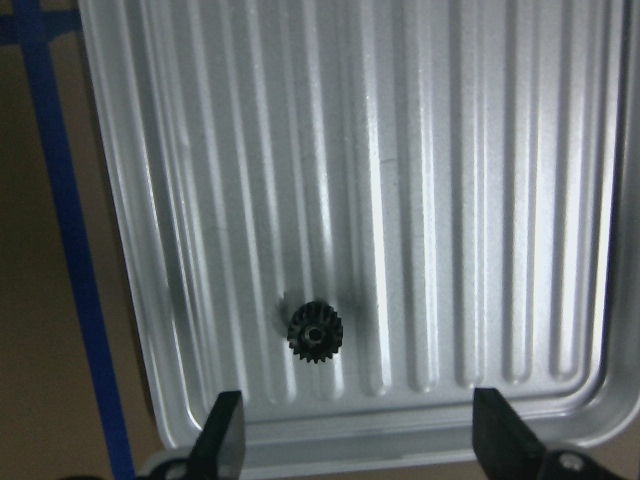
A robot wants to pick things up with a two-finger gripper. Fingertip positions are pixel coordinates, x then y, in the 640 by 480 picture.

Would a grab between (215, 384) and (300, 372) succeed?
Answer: No

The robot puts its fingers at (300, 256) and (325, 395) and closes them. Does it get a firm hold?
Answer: Yes

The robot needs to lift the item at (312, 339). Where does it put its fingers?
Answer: [[263, 332], [366, 325]]

